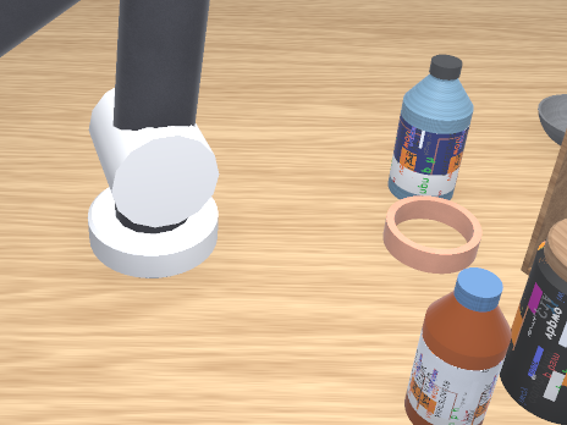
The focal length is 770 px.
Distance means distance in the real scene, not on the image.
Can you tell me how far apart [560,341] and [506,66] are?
0.625 metres

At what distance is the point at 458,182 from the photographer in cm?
87.3

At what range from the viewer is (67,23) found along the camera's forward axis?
1135 millimetres

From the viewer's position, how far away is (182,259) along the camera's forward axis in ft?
2.317

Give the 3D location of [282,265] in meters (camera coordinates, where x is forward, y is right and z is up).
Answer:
(0.741, -0.001, -0.050)

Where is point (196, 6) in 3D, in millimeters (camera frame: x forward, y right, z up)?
(593, -68, 161)

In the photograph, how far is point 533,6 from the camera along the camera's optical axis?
129.3 cm

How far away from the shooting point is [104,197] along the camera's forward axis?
29.41 inches

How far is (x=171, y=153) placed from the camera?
0.643 m

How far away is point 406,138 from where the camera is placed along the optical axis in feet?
2.617

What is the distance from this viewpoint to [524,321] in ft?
1.964

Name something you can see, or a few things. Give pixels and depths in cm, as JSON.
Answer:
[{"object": "bottle", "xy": [431, 133], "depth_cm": 77.7}]
